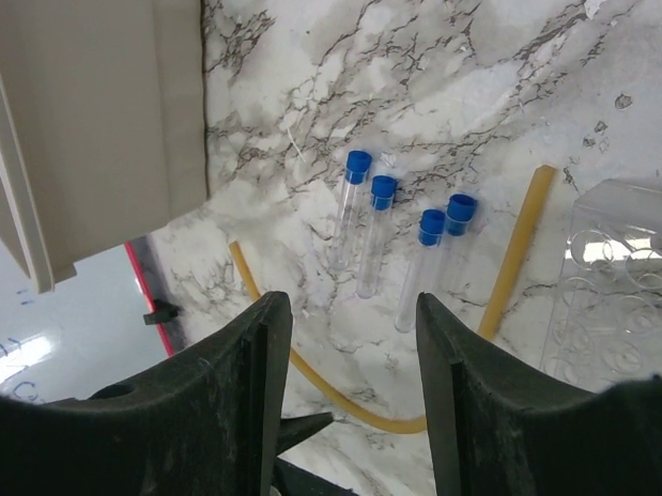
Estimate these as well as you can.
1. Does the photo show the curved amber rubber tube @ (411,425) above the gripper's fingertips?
No.
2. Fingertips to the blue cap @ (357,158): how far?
About 13.0 centimeters straight-line.
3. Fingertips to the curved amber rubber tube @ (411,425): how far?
About 20.8 centimeters straight-line.
